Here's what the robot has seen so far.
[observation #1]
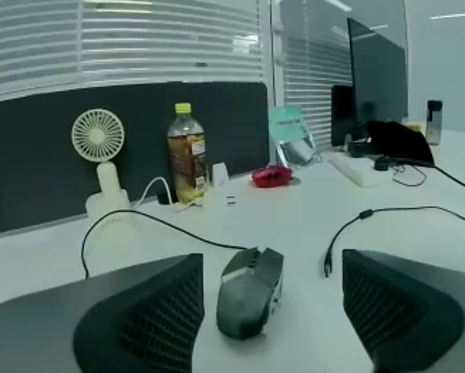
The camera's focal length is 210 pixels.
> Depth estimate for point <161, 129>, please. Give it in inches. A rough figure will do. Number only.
17
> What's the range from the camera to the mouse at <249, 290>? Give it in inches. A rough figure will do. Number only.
8
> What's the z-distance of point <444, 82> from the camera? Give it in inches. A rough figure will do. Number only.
34
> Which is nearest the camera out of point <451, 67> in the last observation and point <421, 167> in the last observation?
point <421, 167> in the last observation
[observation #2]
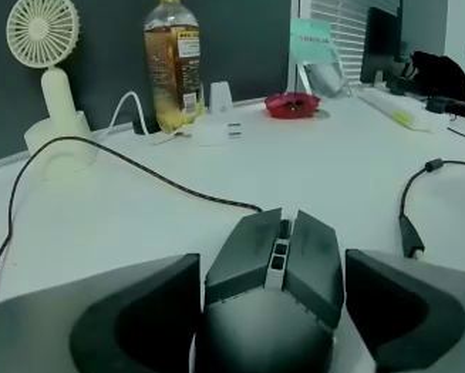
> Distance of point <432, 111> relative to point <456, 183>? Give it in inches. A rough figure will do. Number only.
8
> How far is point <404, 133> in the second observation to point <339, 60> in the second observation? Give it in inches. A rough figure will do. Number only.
11
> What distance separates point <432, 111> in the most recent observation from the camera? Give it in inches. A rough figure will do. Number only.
10
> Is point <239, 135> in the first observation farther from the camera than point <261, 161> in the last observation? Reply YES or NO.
YES
